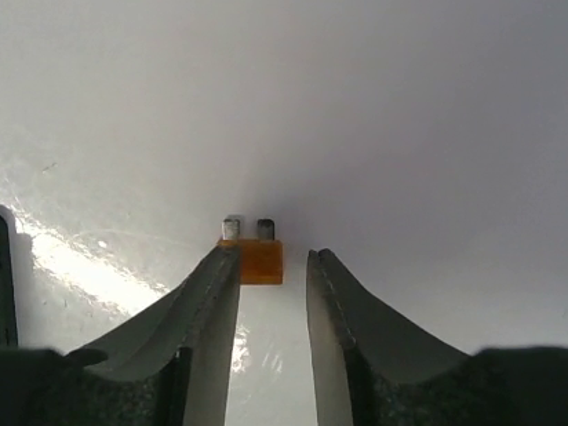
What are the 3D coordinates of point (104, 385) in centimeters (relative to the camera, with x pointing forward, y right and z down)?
(4.1, -1.4, 1.3)

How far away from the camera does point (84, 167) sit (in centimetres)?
15.0

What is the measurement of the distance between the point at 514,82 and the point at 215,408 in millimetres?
109

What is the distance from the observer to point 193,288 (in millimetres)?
108

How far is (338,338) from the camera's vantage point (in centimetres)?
8.5

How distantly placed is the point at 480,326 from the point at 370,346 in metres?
0.099

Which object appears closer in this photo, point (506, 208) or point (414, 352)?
point (414, 352)

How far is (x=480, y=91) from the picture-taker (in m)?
0.142

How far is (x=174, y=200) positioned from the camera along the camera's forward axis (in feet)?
0.501

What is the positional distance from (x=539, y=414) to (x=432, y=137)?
0.399 ft

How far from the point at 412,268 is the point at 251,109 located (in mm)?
66

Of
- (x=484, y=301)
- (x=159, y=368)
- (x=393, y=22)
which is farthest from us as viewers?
(x=484, y=301)

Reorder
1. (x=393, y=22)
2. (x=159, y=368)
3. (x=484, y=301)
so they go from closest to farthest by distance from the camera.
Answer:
(x=159, y=368)
(x=393, y=22)
(x=484, y=301)

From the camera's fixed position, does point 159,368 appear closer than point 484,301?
Yes

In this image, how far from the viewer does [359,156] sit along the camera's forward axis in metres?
0.148

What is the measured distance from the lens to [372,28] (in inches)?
5.38

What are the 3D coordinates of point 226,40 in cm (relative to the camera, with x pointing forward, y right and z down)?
(13.8, -1.5, -4.4)

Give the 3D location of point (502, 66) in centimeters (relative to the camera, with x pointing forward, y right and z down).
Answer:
(14.0, 5.7, -3.8)

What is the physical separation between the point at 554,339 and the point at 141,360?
0.463 feet

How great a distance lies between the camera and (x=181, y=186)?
0.496ft

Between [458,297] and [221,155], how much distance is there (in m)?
0.082

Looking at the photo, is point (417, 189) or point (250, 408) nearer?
point (417, 189)

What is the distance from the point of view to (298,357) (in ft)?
0.557
